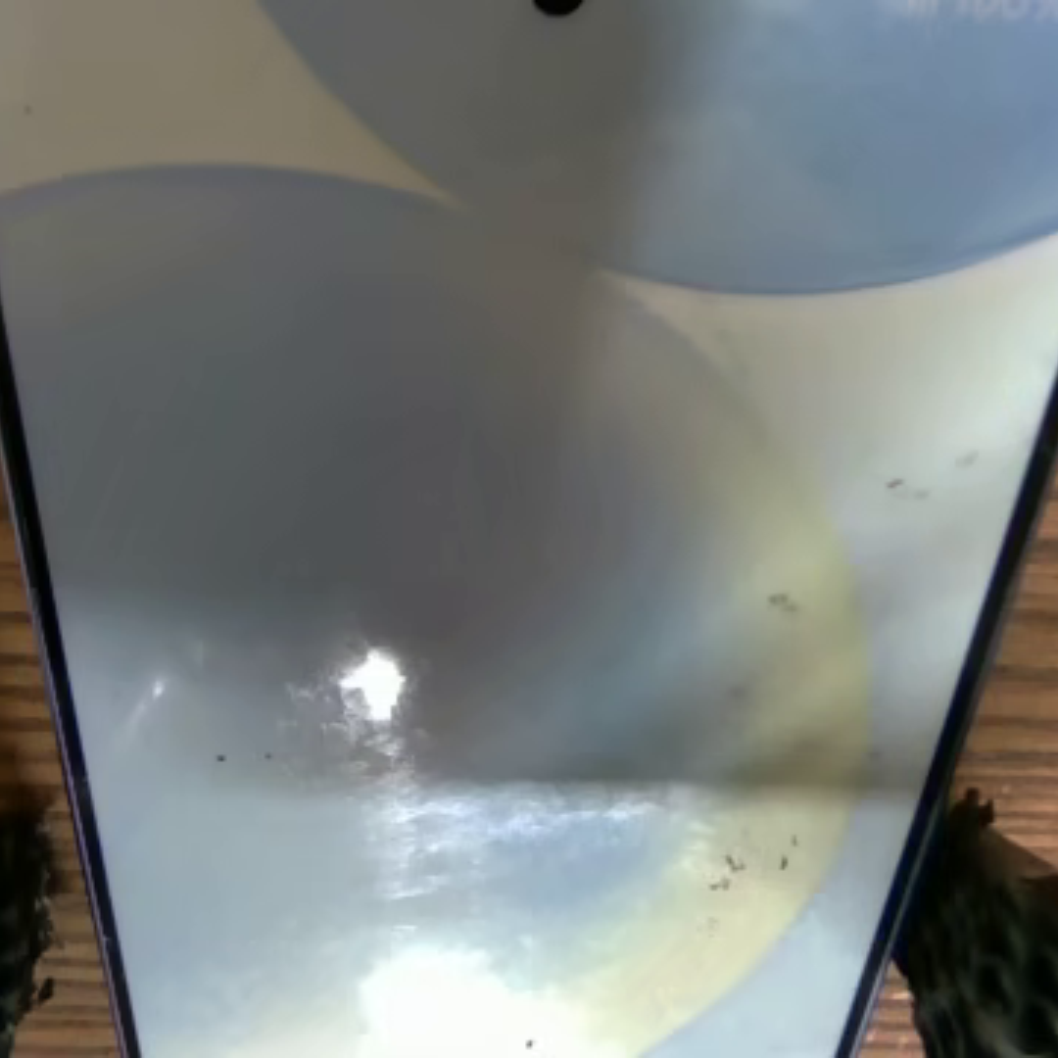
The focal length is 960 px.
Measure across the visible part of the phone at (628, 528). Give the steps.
Physical span ≈ 7.6 cm
Edges: (19, 528), (1033, 528)
Span in pixels = 1033 - 19 = 1014 px
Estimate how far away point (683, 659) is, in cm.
7.6
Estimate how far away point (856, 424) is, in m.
0.067
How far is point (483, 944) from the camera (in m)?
0.091
